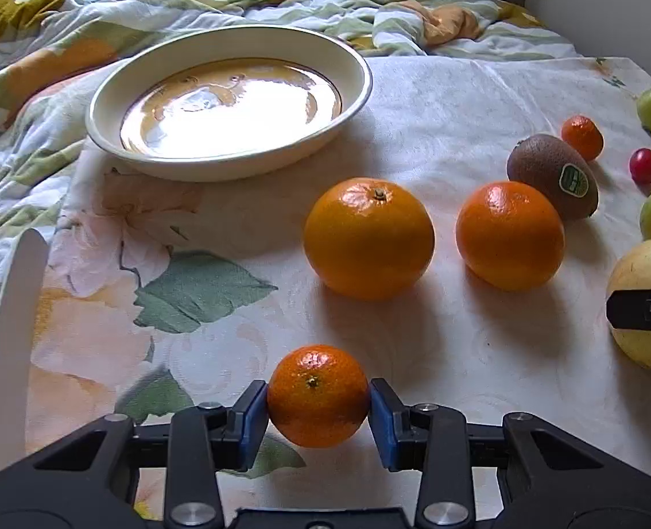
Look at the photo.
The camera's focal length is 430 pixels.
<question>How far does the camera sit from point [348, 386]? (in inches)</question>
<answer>5.2in</answer>
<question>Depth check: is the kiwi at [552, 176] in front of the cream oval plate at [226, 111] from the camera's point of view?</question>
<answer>yep</answer>
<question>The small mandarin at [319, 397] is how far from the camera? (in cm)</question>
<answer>12.8cm</answer>
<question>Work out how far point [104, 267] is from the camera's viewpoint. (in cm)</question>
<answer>20.9cm</answer>
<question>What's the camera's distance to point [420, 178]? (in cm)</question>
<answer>25.6cm</answer>
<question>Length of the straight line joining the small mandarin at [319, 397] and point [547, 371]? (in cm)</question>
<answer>12.0cm</answer>
